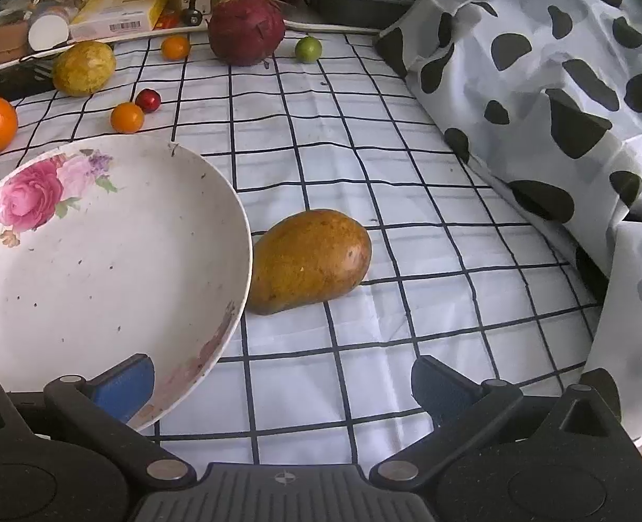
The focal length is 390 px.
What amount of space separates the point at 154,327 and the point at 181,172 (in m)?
0.099

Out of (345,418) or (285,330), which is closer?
(345,418)

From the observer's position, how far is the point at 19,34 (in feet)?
1.022

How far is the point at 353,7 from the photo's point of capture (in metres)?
0.378

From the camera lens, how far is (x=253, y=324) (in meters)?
0.204

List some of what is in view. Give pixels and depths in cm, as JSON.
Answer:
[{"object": "white floral-rimmed ceramic plate", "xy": [89, 265], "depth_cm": 20.4}, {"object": "brown oval mango", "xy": [309, 259], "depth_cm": 19.6}]

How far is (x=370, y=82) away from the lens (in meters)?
0.359

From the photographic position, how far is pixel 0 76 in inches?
12.03

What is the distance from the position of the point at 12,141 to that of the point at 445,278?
1.236 feet

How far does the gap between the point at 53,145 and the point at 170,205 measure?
5.86 inches

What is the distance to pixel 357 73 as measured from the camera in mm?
365

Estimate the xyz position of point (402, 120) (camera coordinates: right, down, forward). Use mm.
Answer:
(74, -124, 330)

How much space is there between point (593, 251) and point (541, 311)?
0.202ft

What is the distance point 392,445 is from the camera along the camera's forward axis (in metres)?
0.177

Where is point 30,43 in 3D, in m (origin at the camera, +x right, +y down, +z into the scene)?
(-0.347, -0.270, 0.326)

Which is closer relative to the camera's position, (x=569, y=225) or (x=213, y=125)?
(x=569, y=225)

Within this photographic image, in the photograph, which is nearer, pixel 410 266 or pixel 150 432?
pixel 150 432

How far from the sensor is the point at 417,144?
0.313m
